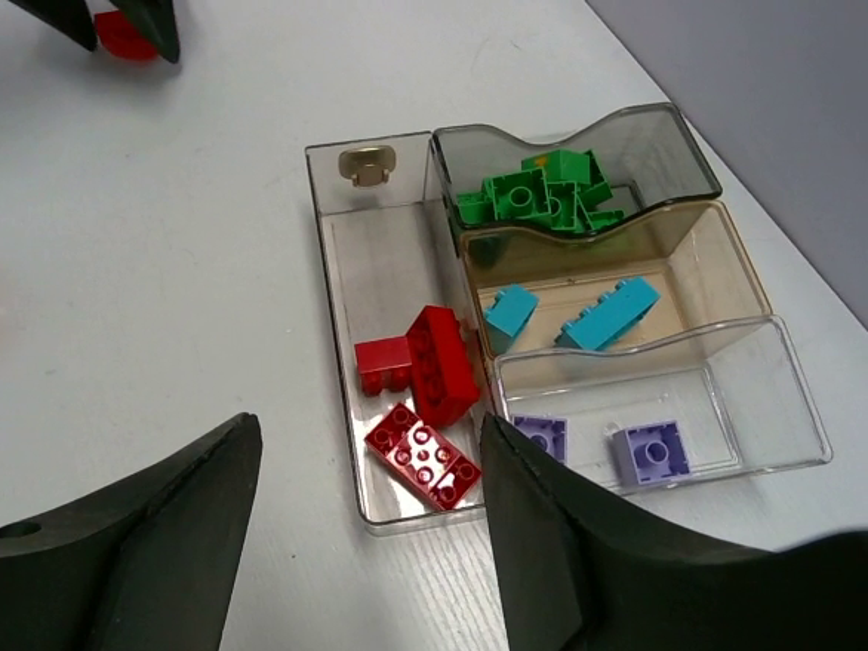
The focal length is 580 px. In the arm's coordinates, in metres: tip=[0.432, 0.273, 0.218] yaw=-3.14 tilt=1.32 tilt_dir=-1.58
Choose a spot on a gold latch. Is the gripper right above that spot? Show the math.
Gold latch: at (366, 166)
Going straight down, the gripper lands at: (370, 539)
Offset right in the picture ≈ -0.009 m
Offset up in the picture ≈ 0.225 m
Picture right, in the arm's axes = (cos(yaw), sin(yaw)) = (cos(-3.14), sin(-3.14)) = (-1.000, -0.002)
Picture up, in the arm's axes = (-sin(yaw), cos(yaw)) = (0.002, -1.000)
Move = offset right × picture right + offset up × picture up = -0.009 × (-1.000, -0.002) + 0.225 × (0.002, -1.000) = (0.009, -0.225) m
Goal = tip + move = (0.432, 0.273) + (0.009, -0.225) = (0.441, 0.048) m
Length of the move = √(0.009² + (-0.225)²) = 0.225 m
Lined up (within 0.02 m)? 0.225 ≥ 0.02, so no
